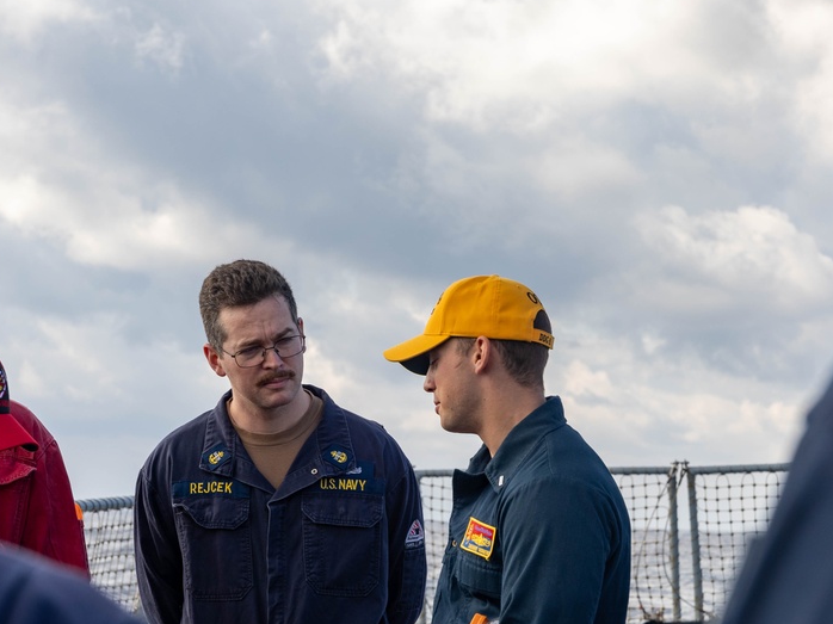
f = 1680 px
The z-distance from the camera to the yellow ball cap located at x=477, y=319 is 265 centimeters.
The overall length of the yellow ball cap located at x=477, y=319 works out to 26 centimeters.
